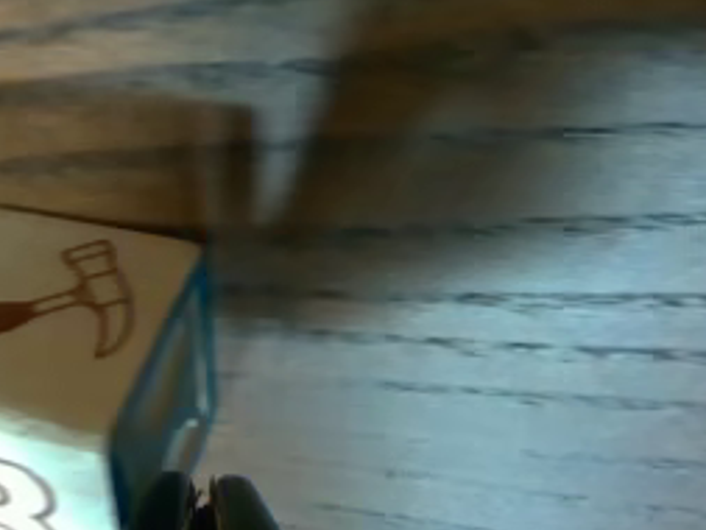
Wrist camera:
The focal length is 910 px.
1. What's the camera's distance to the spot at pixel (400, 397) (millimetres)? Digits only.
111
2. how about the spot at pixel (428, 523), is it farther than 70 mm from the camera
Yes
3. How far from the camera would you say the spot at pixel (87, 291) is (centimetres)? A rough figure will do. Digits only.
9
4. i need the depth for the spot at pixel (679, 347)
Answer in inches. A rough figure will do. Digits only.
4
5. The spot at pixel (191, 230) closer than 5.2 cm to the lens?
No
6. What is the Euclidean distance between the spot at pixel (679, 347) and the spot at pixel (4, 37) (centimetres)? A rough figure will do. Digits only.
8
